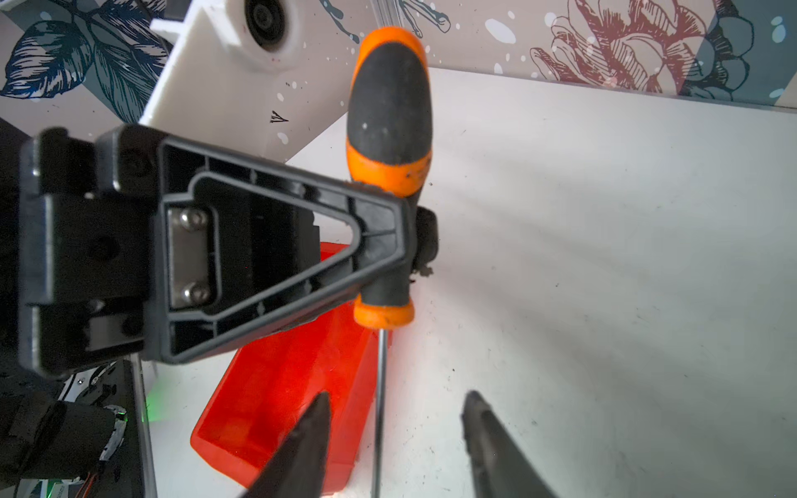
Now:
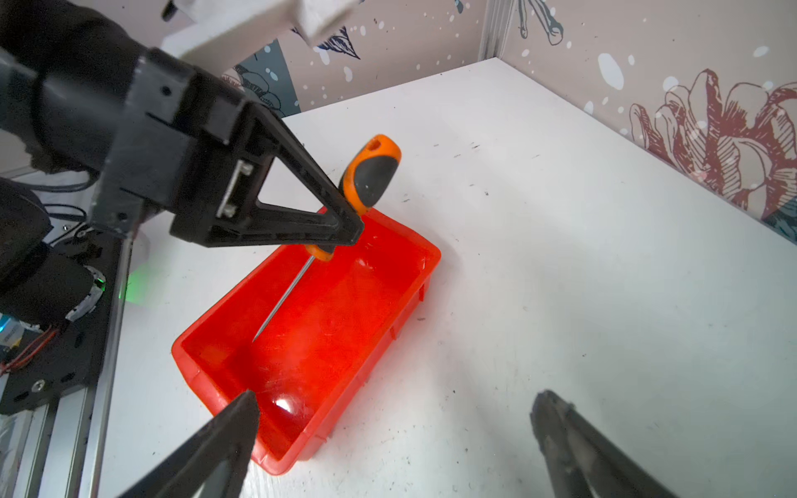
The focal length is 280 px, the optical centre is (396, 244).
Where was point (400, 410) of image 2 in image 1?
[412, 408]
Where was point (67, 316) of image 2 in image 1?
[101, 458]
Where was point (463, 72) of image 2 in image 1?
hidden
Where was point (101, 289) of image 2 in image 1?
[124, 420]
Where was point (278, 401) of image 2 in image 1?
hidden
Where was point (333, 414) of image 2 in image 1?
[347, 437]
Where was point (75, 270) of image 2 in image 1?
[96, 413]
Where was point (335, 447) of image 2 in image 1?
[365, 468]
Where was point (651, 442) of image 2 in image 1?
[639, 334]
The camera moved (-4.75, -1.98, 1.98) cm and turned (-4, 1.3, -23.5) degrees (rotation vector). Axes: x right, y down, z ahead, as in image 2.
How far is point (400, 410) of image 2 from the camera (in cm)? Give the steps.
In image 1: (412, 408)
Lens distortion: small, but non-square pixels can throw off triangulation
Depth ≈ 23.7 cm
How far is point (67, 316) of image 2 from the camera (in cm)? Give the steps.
In image 1: (101, 458)
Lens distortion: small, but non-square pixels can throw off triangulation
Depth ≈ 27.8 cm
